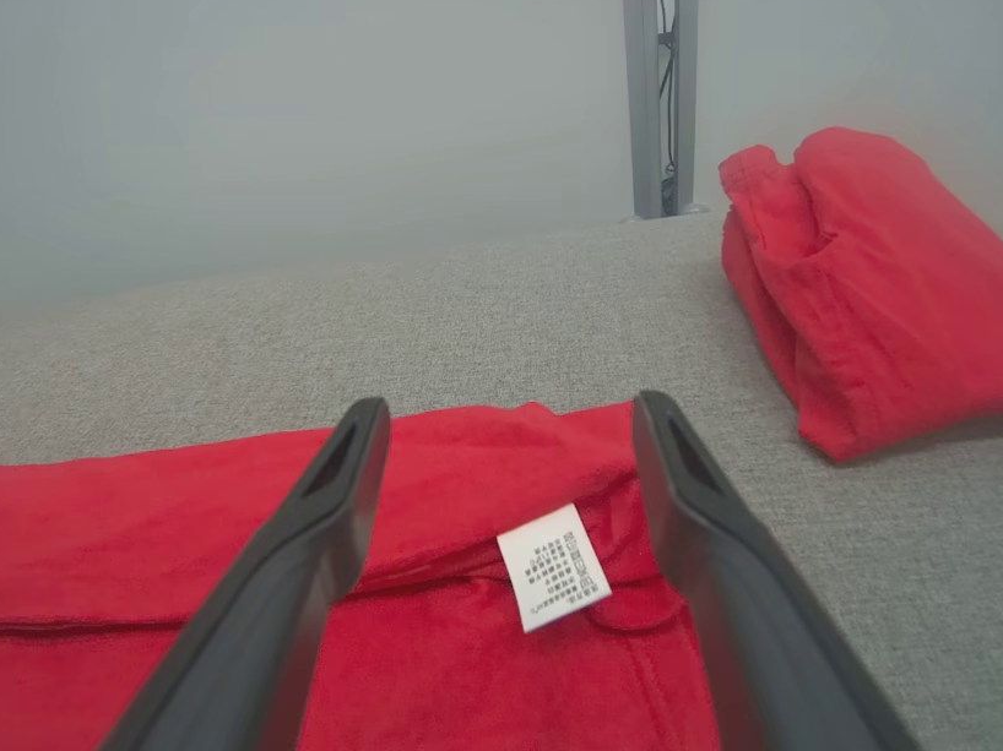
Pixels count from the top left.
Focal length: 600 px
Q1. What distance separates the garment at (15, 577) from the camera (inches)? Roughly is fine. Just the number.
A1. 8

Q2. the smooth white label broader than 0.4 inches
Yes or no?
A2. yes

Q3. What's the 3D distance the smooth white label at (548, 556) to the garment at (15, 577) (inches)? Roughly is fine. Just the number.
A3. 7

